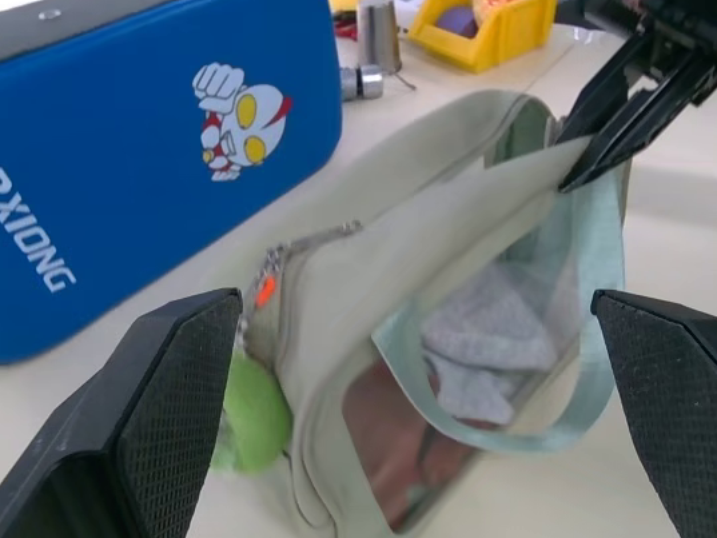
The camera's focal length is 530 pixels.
depth to the spot at (x=277, y=175) (m)	0.46
lens-to-spot at (x=633, y=43) distance (m)	0.24
distance between the spot at (x=178, y=445) and the spot at (x=633, y=43) (m)	0.26
farther from lens, the spot at (x=55, y=206) or the spot at (x=330, y=401)	spot at (x=55, y=206)
